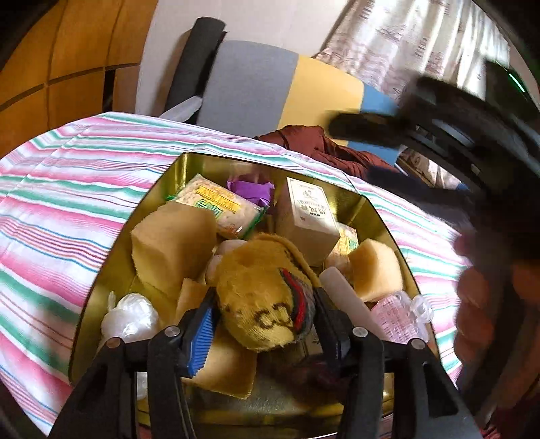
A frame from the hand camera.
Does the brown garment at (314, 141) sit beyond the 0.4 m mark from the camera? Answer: yes
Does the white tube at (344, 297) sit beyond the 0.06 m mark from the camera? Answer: yes
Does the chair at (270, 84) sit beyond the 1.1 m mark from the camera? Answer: no
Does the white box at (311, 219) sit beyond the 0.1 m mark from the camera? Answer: yes
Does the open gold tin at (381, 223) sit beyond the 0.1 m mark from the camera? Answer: yes
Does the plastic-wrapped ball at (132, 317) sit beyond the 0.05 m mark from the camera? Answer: yes
